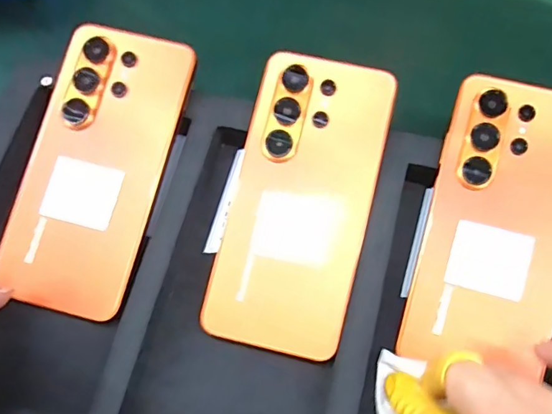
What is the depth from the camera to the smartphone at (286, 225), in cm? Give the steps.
Edge pixels: (336, 61), (264, 349)
Physical span across the line of sight ≈ 16.7 cm
Apparent span = √((336 − 264)² + (349 − 61)²) = 297 px
Focal length ≈ 470 px
Distance from the camera = focal length × physical span ÷ apparent span = 470 × 16.7 ÷ 297 = 26.4 cm
